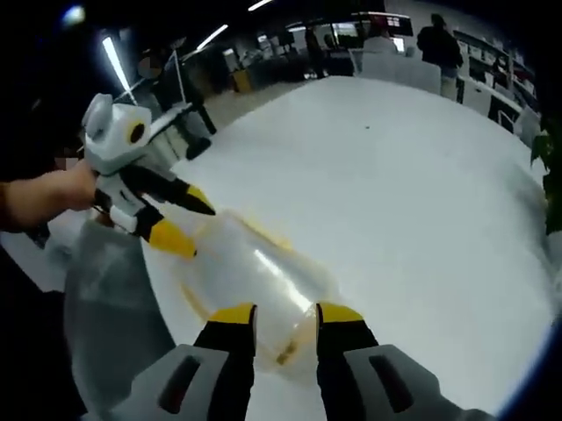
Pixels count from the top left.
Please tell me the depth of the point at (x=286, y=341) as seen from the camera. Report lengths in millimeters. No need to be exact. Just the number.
182
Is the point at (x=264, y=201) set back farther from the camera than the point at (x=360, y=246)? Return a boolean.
true
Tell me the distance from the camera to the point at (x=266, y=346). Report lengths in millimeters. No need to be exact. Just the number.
183
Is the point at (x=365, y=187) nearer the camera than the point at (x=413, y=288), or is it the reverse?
point at (x=413, y=288)
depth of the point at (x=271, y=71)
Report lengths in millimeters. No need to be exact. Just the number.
3618
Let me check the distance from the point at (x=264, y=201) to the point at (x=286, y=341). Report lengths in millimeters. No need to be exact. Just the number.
228
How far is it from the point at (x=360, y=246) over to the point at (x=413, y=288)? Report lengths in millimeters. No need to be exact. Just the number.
94
